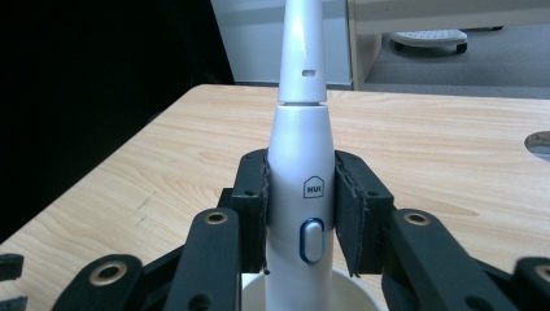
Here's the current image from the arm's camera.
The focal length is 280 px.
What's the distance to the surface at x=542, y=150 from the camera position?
It's 0.269 metres away.
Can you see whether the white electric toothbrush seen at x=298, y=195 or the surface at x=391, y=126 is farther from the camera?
The surface at x=391, y=126 is the more distant one.
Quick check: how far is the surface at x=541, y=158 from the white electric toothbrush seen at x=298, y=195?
I'd say 0.301 metres.
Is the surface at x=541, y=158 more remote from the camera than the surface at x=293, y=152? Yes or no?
yes
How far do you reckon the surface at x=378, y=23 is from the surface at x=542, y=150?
Around 1.097 metres, point to point.
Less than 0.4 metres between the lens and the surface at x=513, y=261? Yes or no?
yes
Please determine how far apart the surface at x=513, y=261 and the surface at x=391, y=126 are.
Approximately 0.184 metres.
